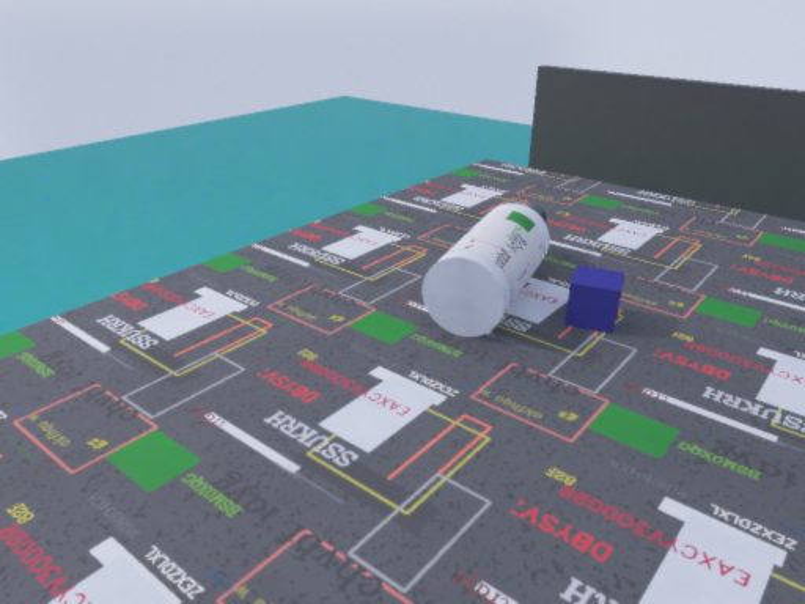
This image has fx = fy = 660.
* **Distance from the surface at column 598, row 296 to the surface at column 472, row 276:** 10.0 cm
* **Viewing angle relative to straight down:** 63°
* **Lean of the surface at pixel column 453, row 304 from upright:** 0°
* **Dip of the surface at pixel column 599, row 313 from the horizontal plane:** 90°
